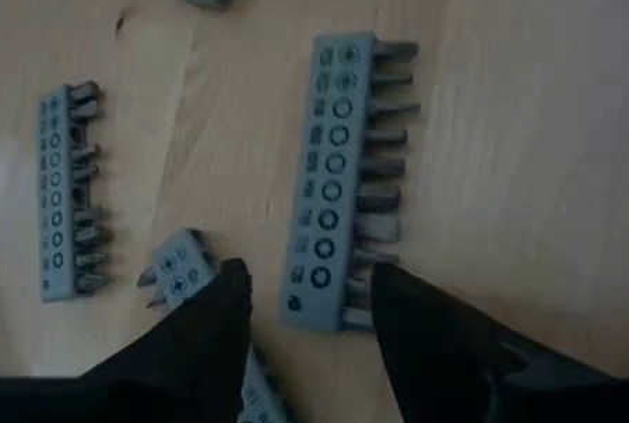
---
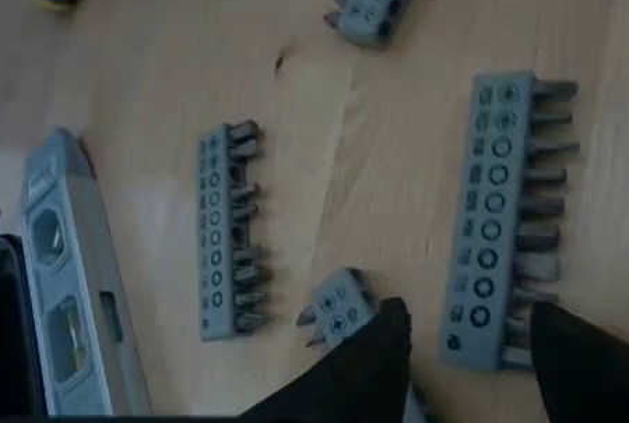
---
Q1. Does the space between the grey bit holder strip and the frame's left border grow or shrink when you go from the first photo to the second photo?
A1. grow

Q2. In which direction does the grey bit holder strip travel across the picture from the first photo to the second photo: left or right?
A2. right

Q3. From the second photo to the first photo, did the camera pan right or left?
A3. right

